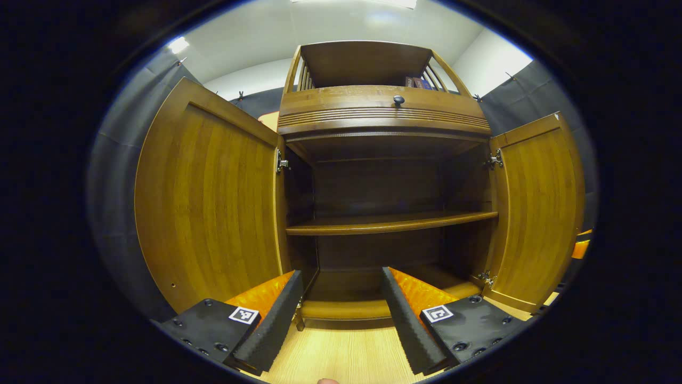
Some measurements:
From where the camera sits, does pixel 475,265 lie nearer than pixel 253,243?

no

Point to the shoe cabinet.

383,176

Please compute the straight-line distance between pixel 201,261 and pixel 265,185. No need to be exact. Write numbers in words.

eight inches

